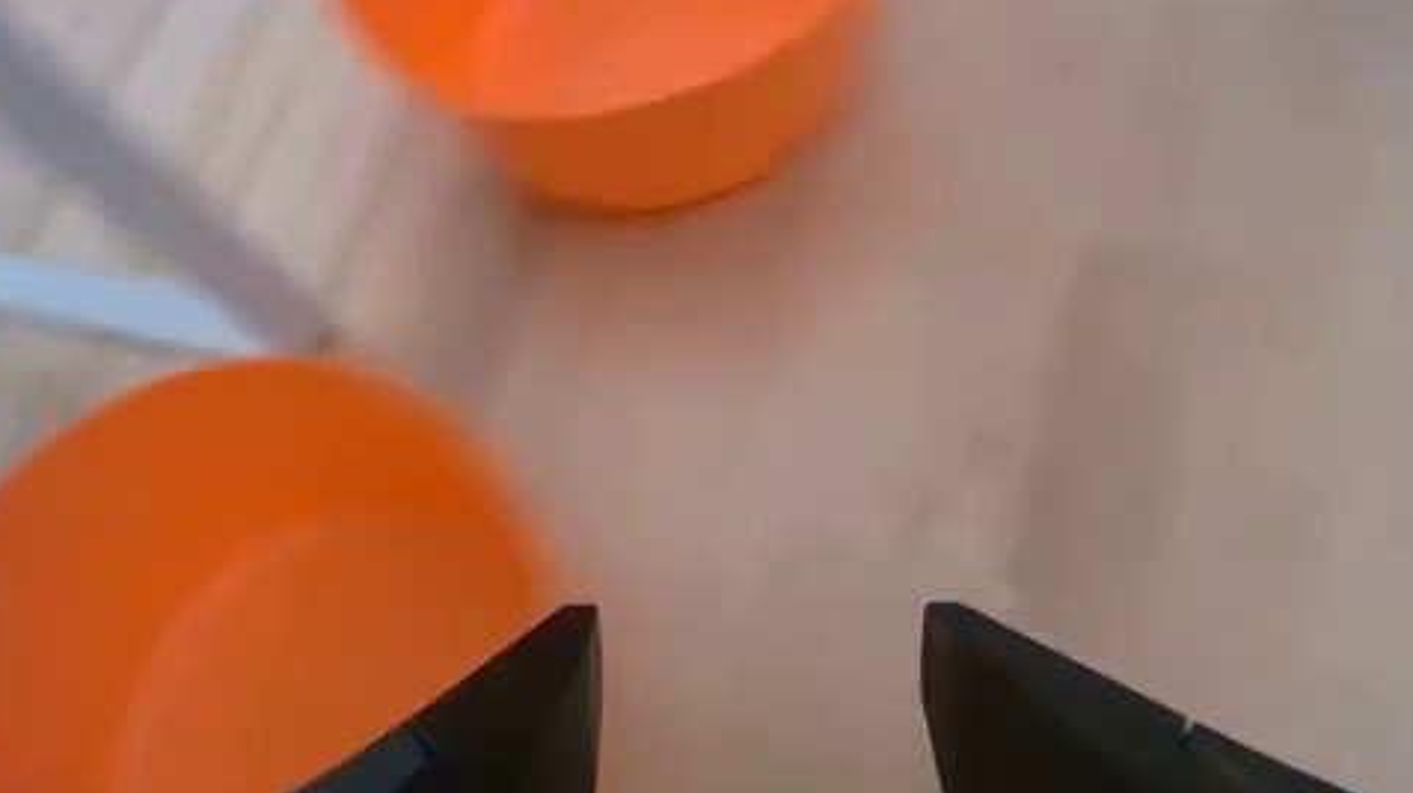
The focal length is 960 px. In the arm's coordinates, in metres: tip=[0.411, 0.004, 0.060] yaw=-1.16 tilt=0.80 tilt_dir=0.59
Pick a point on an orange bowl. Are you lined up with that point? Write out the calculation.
Orange bowl: at (241, 571)
Spot straight below the gripper: (810, 753)
Gap right in the picture ~ -0.116 m
Gap up in the picture ~ 0.039 m
Picture right, in the arm's axes = (cos(yaw), sin(yaw)) = (cos(-1.16), sin(-1.16)) = (0.399, -0.917)
Picture up, in the arm's axes = (-sin(yaw), cos(yaw)) = (0.917, 0.399)
Move = gap right * picture right + gap up * picture up = -0.116 * (0.399, -0.917) + 0.039 * (0.917, 0.399) = (-0.011, 0.122) m
Target = tip + move = (0.411, 0.004) + (-0.011, 0.122) = (0.400, 0.126) m
Length of the move = sqrt((-0.011)**2 + 0.122**2) = 0.122 m
Lined up (within 0.02 m)? 0.122 >= 0.02, so no
